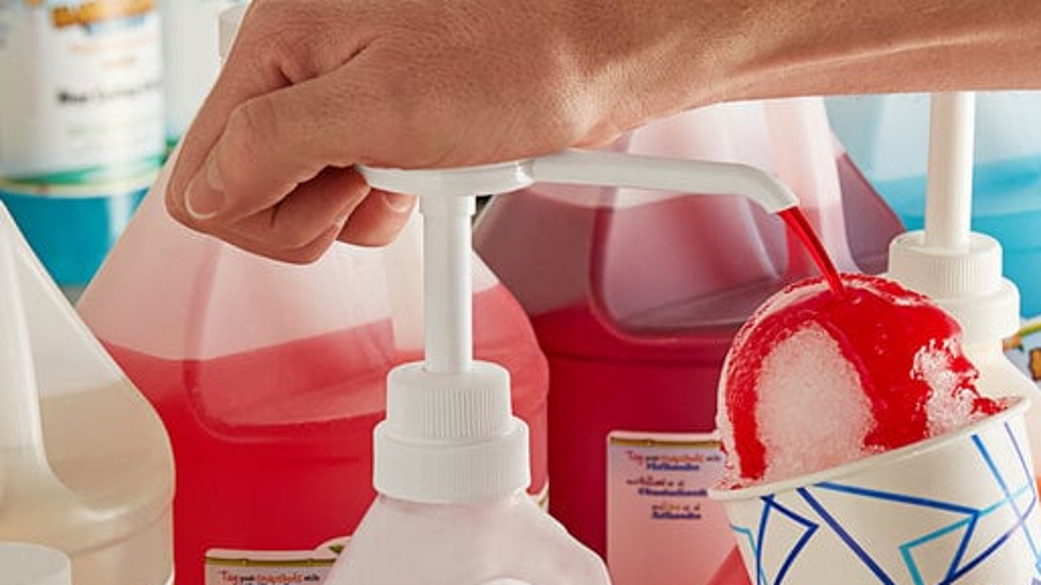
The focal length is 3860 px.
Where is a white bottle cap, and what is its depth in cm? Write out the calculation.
Position in the image: (450, 436)
Edge pixels: (375, 434), (527, 440)
Span in the image = √((527 - 375)² + (440 - 434)²) = 152 px
Real span ≈ 4.2 cm
Distance = focal length × real span / span in the image = 3860 × 4.2 / 152 = 106.7 cm
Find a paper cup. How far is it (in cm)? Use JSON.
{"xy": [900, 551], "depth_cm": 101.4}
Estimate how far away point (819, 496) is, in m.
1.012
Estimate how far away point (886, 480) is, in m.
1.009
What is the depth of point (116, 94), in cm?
132.5
